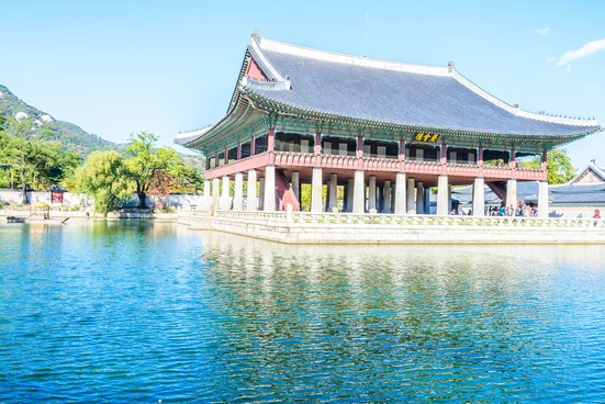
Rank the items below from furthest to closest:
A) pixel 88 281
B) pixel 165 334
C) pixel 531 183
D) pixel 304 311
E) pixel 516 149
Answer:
pixel 531 183 > pixel 516 149 > pixel 88 281 > pixel 304 311 > pixel 165 334

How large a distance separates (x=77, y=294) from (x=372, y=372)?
9782 millimetres

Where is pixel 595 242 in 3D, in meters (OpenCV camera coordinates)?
(22.94, 3.13, 41.10)

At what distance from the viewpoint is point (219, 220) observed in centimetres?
4832

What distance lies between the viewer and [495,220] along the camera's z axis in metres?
38.6

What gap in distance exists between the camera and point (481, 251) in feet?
103

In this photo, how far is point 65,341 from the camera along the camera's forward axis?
1049cm

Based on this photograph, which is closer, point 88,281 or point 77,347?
point 77,347

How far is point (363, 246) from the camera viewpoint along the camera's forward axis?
32.7 m

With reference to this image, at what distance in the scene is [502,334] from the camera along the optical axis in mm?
12075

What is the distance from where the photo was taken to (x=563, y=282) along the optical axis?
2010cm

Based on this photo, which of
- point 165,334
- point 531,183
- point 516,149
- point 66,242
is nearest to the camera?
point 165,334

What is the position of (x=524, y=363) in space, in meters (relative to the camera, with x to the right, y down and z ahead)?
(4.25, 3.10, 10.06)

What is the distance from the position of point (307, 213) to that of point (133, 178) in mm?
44161

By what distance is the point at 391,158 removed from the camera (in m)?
43.9

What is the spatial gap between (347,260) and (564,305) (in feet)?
35.1

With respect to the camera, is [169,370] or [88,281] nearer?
[169,370]

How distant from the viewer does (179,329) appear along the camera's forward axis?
11568mm

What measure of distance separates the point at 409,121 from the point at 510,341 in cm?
3248

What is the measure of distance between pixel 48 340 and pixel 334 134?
32578 mm

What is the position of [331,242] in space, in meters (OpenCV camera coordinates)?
(1.82, 2.55, 33.35)

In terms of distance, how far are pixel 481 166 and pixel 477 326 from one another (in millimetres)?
36128

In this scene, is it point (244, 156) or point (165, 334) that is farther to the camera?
point (244, 156)
